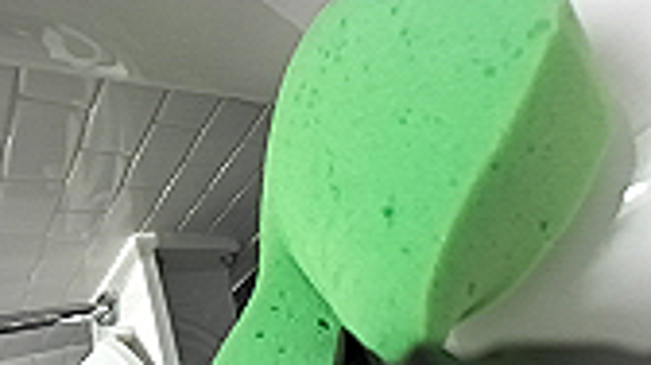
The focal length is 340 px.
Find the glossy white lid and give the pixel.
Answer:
(583, 293)

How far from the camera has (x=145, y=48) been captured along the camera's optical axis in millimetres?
237

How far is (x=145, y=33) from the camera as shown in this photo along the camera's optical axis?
22.5 centimetres

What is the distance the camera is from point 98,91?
44.2cm

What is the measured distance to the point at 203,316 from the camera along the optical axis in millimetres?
872

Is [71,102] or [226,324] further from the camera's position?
[226,324]

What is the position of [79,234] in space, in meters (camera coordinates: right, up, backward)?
(-0.468, -0.098, -0.666)

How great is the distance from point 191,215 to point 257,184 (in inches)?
6.45

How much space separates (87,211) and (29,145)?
187 millimetres

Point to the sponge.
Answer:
(408,176)

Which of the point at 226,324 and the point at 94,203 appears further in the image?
the point at 226,324

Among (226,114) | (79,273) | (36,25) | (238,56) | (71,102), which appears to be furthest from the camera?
(79,273)

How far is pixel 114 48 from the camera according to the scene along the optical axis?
0.760ft

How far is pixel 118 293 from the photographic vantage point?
0.776m

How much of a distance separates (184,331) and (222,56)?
75.9 centimetres

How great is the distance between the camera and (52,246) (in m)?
0.662

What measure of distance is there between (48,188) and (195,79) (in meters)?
0.434

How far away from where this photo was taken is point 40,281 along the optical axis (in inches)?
28.97

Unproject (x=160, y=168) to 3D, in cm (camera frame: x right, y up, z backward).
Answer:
(-28.1, 3.0, -61.1)
